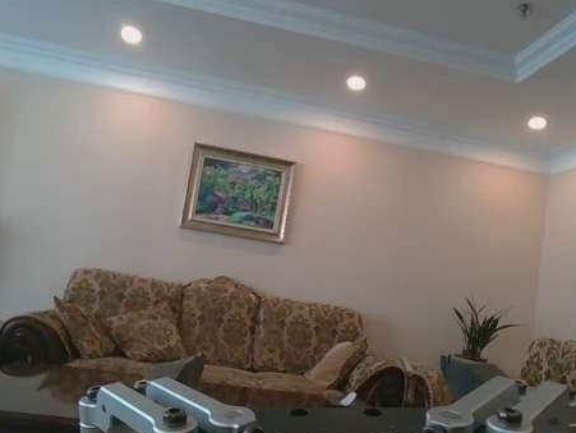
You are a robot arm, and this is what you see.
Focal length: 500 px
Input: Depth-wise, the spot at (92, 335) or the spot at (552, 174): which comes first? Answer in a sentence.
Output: Comparing the spot at (92, 335) and the spot at (552, 174), the smaller distance from the camera belongs to the spot at (92, 335).
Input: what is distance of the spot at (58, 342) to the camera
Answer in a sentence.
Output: Seen from the camera, the spot at (58, 342) lies at a depth of 2.62 m.
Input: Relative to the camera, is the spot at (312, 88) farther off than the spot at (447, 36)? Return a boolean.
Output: True
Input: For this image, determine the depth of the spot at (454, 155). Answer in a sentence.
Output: The spot at (454, 155) appears at a camera distance of 4.07 m.
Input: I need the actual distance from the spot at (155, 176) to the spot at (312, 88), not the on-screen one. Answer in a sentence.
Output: The distance of the spot at (155, 176) from the spot at (312, 88) is about 1.31 m.
